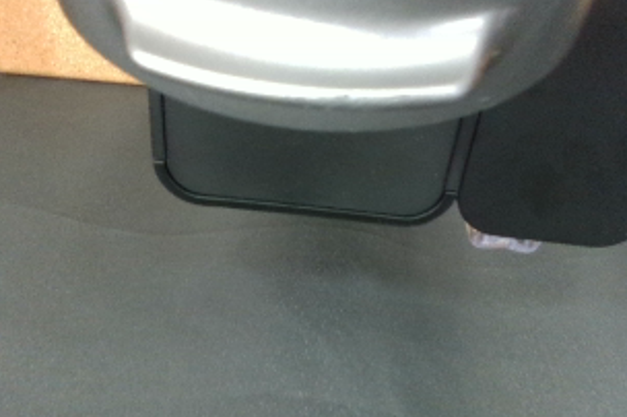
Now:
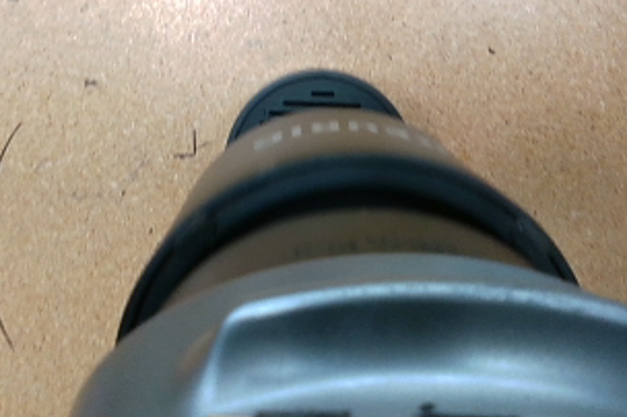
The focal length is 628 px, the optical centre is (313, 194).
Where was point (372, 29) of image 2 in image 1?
out of view
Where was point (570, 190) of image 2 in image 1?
out of view
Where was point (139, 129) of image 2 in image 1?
out of view
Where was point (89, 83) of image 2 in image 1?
out of view
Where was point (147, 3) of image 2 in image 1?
out of view
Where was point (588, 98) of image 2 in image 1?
out of view
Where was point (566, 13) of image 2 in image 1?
out of view
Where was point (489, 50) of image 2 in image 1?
out of view
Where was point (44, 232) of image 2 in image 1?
out of view
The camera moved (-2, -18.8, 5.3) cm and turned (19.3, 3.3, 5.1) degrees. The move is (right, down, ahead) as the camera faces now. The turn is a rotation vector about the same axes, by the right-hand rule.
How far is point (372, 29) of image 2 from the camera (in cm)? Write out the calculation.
Same point in image 1: out of view, so can't triangulate
Estimated depth ≈ 40.3 cm
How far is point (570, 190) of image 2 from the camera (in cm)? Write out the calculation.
Same point in image 1: out of view, so can't triangulate
Estimated depth ≈ 43.3 cm
